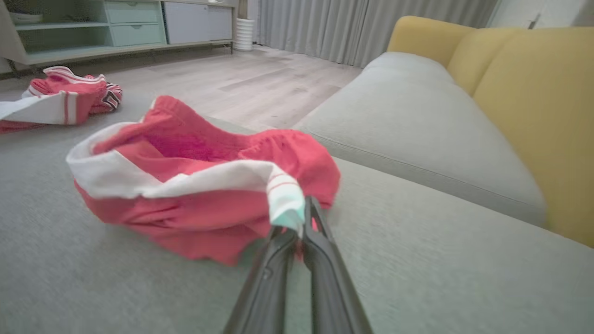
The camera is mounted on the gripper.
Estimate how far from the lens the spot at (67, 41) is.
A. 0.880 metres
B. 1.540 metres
B. 1.540 metres

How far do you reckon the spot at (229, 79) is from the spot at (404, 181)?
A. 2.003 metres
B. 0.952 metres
A. 2.003 metres

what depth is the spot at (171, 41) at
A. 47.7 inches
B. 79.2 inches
B. 79.2 inches

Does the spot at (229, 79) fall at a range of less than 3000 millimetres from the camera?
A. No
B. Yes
B. Yes

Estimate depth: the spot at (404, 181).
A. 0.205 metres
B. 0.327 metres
B. 0.327 metres

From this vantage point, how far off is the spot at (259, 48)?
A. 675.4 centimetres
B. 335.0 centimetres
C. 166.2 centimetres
B. 335.0 centimetres

